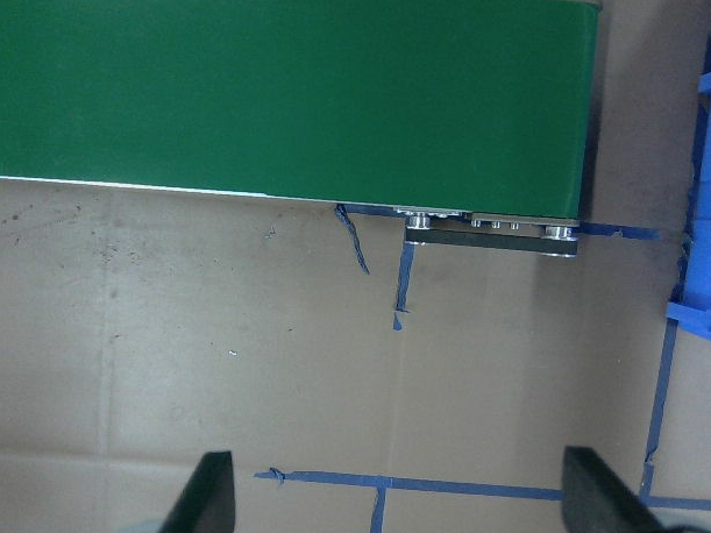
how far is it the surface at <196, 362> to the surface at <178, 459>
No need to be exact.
About 0.09 m, straight-line.

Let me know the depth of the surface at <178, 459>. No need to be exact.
Around 0.47 m.

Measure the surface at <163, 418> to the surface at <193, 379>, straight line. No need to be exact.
About 0.04 m apart.

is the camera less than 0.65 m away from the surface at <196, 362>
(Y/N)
Y

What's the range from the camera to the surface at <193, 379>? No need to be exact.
Roughly 0.47 m.

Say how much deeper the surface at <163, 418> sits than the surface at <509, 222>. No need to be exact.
It's 0.08 m deeper.

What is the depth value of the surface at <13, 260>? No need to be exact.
Around 0.45 m.

